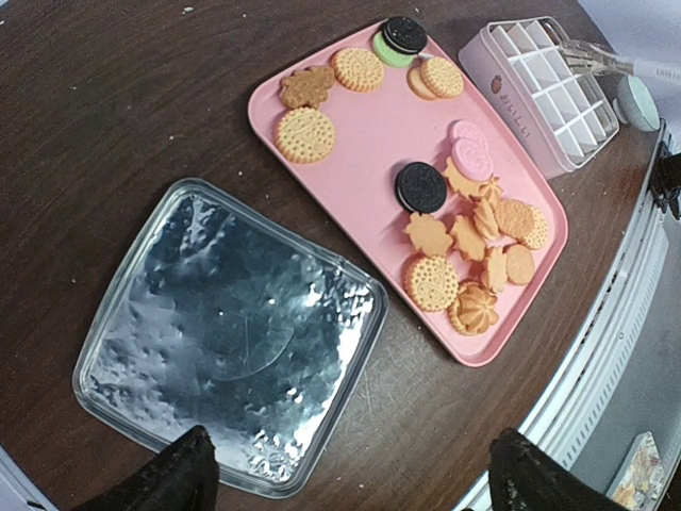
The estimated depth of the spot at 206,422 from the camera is 0.23 m.
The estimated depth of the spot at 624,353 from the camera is 0.39 m.
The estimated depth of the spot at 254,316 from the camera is 0.25 m.
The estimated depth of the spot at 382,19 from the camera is 0.32 m.
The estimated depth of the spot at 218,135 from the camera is 0.25 m.
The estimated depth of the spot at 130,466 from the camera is 0.20 m.
